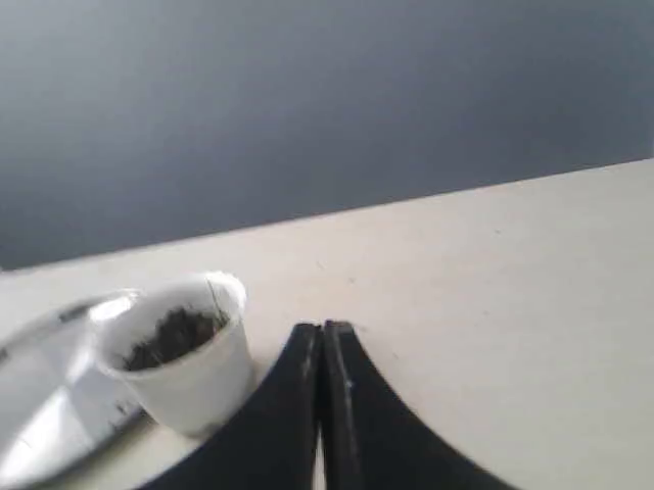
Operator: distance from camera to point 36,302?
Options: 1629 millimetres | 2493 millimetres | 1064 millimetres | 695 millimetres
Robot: 695 millimetres
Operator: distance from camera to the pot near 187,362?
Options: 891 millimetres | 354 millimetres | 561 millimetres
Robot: 354 millimetres
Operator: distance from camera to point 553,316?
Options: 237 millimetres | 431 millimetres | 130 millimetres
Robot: 431 millimetres
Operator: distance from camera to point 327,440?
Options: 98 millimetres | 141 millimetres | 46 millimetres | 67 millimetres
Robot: 98 millimetres
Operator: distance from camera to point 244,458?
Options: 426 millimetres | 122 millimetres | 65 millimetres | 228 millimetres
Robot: 65 millimetres
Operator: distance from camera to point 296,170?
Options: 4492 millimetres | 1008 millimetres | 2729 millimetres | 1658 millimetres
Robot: 1008 millimetres
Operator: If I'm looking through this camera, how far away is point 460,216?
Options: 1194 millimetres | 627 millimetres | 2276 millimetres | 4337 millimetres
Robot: 627 millimetres
